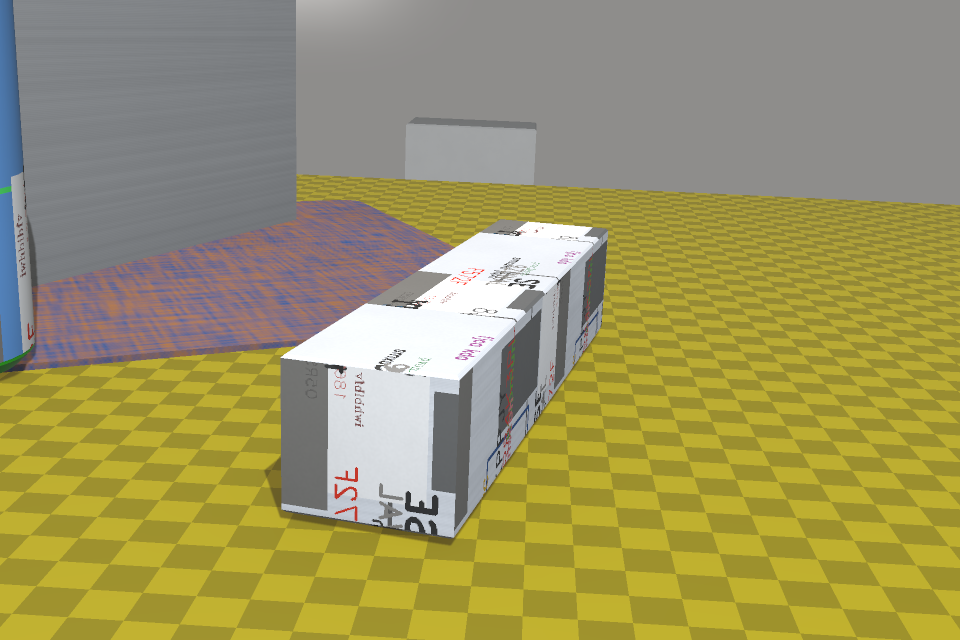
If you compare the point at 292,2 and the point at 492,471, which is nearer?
the point at 492,471

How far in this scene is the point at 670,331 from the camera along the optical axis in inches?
16.89

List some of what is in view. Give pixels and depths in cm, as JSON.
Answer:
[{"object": "box", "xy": [438, 378], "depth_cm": 23.9}]

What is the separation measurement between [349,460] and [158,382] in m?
0.122

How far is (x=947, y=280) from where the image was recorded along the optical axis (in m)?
0.535

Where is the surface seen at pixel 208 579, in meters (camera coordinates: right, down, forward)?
(-0.055, 0.053, 0.231)

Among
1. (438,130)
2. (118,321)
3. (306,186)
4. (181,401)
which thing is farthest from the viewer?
(438,130)

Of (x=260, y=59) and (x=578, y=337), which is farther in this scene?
(x=260, y=59)

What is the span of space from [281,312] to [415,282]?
0.398 feet

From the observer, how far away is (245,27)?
54.6 cm

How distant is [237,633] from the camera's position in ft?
0.696

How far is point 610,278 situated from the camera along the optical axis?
0.512m

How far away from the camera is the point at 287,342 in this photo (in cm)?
39.0

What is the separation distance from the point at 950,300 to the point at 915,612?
0.981ft

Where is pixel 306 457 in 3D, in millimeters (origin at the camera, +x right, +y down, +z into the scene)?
(-39, 31, 253)

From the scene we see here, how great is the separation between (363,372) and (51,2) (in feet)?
0.892

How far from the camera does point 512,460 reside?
299mm

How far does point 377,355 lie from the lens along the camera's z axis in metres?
0.250
